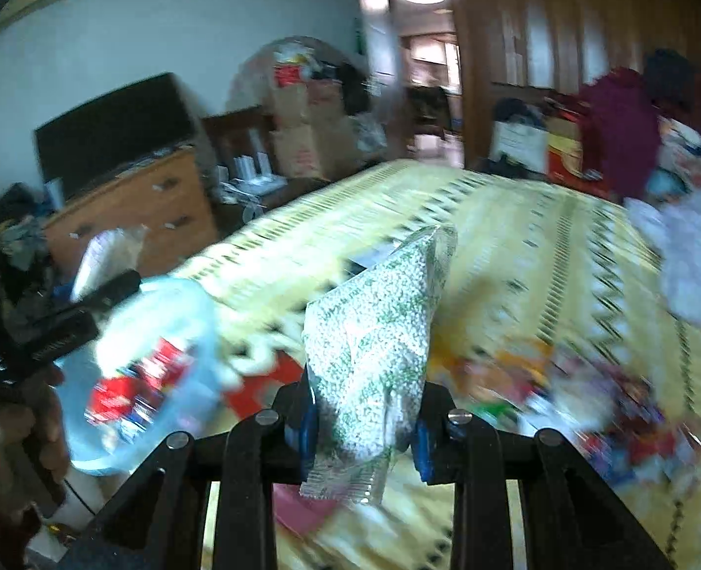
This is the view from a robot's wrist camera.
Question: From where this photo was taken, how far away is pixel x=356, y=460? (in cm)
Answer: 9.3

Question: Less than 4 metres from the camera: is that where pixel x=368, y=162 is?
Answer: Yes

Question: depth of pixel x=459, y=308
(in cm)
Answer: 50.1

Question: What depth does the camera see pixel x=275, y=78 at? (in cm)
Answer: 155.9

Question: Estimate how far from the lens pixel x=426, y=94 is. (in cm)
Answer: 332.4

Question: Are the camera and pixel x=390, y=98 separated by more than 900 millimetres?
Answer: Yes

